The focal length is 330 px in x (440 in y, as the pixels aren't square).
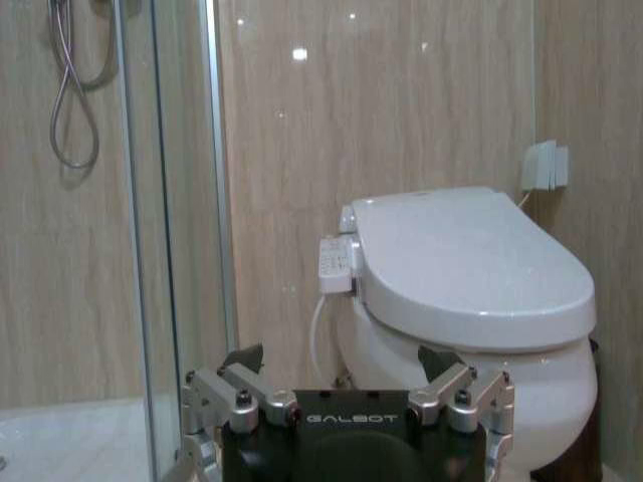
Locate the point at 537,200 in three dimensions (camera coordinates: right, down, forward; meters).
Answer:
(0.744, -0.116, 1.141)

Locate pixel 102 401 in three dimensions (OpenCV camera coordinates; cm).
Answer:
(-78.2, 41.5, 114.6)

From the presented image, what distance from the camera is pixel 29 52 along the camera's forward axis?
3.565 feet

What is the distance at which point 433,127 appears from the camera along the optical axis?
114.8 centimetres

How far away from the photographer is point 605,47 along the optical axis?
33.99 inches

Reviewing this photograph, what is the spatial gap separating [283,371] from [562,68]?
1.169m

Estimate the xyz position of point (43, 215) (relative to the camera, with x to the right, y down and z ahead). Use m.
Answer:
(-0.958, -0.074, 1.110)

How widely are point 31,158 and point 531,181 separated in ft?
5.435

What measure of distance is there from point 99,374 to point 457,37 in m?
1.533

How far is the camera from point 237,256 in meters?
1.148

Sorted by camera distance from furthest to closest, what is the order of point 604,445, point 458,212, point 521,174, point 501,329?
point 521,174
point 604,445
point 458,212
point 501,329

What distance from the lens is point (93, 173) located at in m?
1.109

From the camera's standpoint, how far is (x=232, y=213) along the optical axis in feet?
3.742

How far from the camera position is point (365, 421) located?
137 mm

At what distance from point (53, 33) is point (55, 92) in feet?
0.473

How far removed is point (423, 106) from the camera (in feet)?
3.756

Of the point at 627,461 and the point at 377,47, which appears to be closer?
the point at 627,461

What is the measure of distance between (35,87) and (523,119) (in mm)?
1671

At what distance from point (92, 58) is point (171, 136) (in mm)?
343

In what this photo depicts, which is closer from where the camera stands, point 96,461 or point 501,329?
point 501,329

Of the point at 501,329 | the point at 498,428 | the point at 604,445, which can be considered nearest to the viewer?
the point at 498,428

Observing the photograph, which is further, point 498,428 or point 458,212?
point 458,212

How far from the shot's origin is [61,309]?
1127mm
